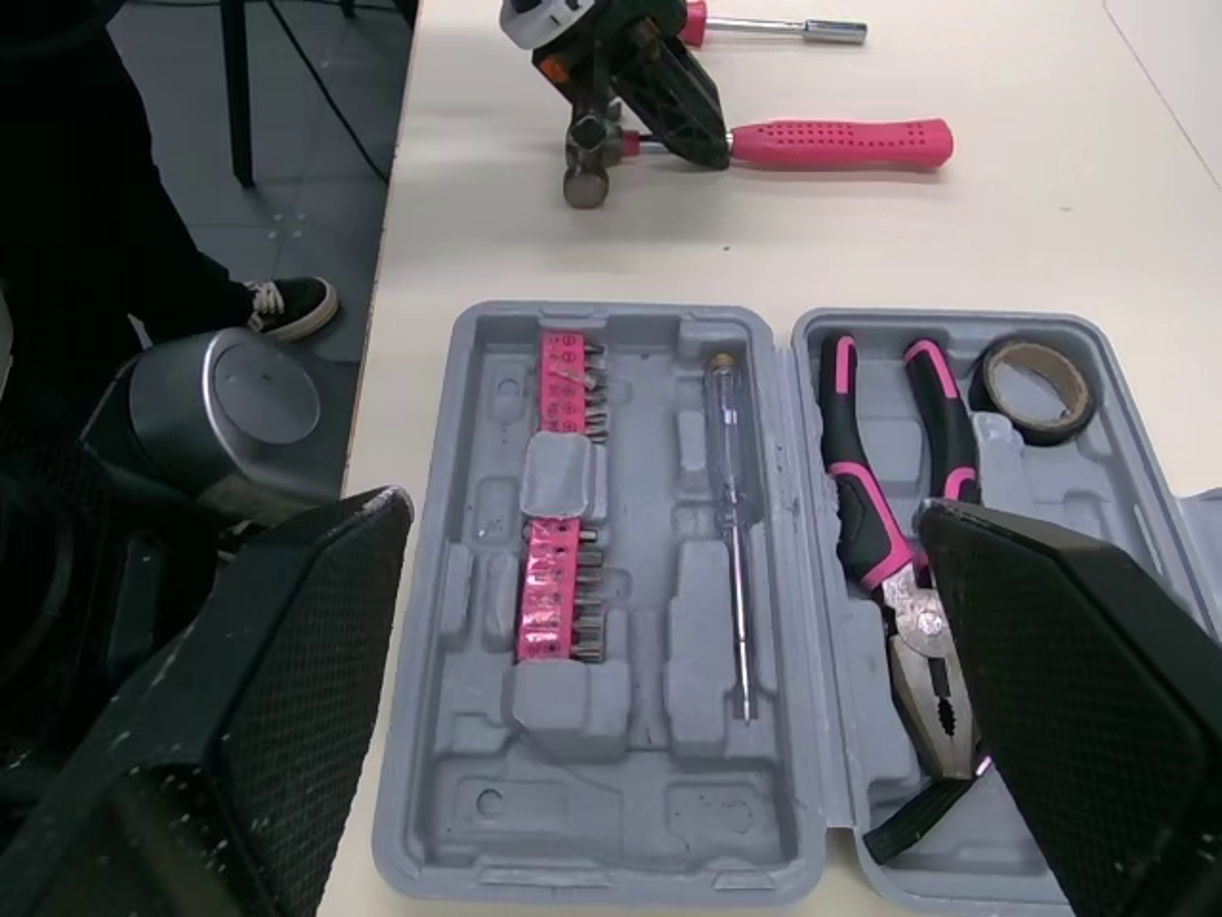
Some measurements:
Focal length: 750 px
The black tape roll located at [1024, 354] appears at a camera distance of 11 in.
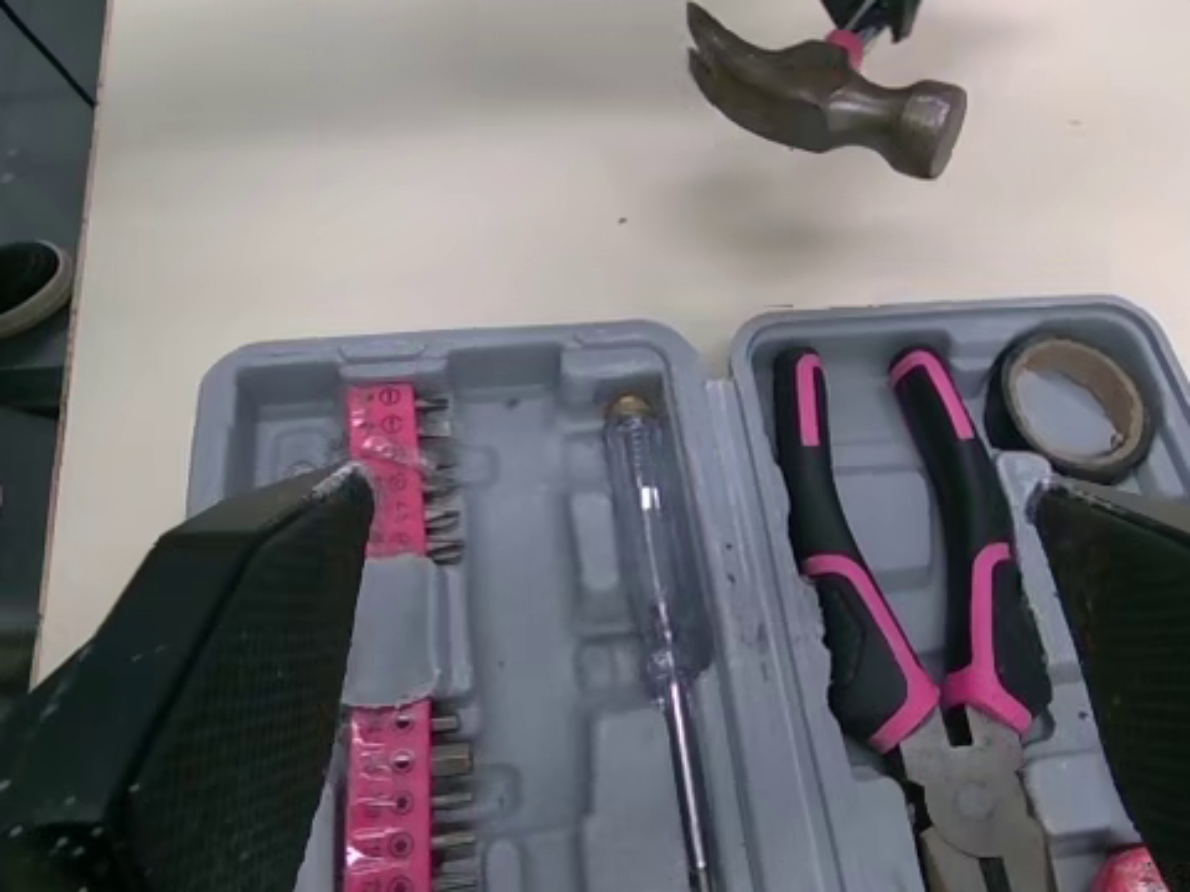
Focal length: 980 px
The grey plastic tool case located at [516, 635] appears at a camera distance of 8 in.
